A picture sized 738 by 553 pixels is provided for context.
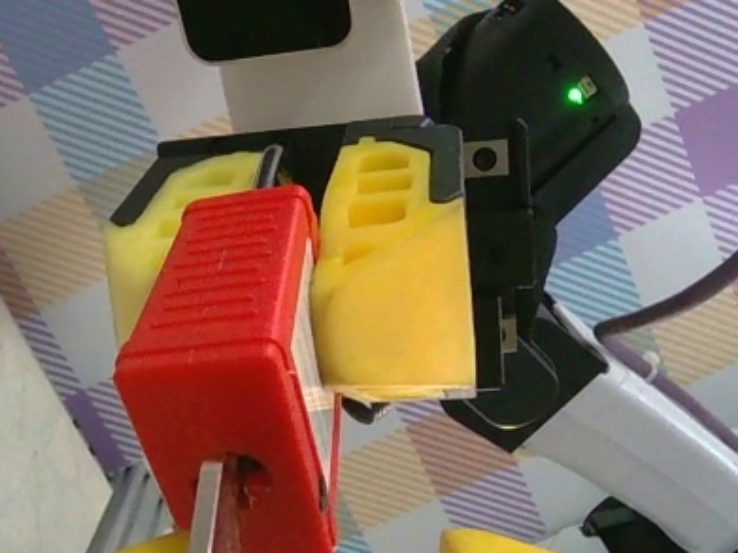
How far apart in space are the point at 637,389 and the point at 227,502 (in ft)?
0.940

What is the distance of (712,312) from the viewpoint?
75.2 cm

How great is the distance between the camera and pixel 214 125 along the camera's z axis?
0.664m

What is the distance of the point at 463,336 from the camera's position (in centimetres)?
12.4

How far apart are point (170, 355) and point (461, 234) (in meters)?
0.058

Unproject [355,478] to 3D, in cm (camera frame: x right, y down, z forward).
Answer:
(-1.4, 20.6, 75.3)

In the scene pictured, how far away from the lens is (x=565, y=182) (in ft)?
0.897

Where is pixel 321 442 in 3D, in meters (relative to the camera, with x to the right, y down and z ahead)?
(-0.006, 0.023, 0.100)

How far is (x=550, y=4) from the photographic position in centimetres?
24.8

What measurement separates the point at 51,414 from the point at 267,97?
48.5cm

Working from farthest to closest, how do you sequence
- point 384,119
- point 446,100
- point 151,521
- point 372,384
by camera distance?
point 151,521, point 446,100, point 384,119, point 372,384

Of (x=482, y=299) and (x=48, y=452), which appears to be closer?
(x=482, y=299)

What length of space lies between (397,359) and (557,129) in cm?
15.9

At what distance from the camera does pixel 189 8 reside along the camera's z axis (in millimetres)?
171

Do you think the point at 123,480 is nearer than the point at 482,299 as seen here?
No

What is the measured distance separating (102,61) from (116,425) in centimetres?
34.2

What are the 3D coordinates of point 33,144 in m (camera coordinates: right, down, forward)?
(-0.301, -0.119, 0.647)

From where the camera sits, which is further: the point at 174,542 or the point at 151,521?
the point at 151,521

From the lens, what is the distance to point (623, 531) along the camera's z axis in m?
0.445

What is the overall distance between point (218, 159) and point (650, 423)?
0.856 ft

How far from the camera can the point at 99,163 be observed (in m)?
0.658

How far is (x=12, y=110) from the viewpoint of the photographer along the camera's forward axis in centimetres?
63.9

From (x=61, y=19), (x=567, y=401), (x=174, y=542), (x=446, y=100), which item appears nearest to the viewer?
(x=174, y=542)
